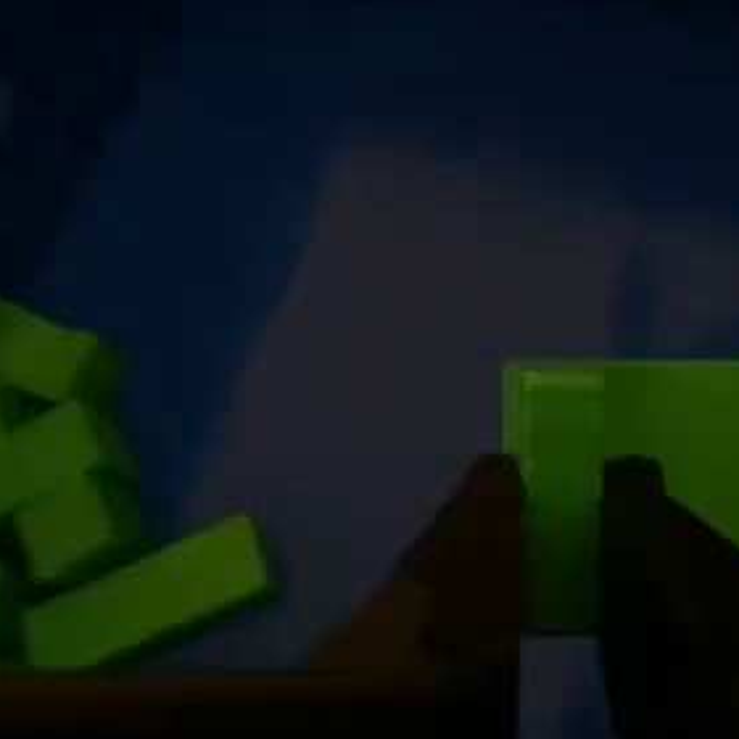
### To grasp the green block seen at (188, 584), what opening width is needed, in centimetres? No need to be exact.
roughly 3 centimetres

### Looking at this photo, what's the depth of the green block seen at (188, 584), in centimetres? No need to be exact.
roughly 29 centimetres

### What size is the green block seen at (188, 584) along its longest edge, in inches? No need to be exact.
roughly 3 inches

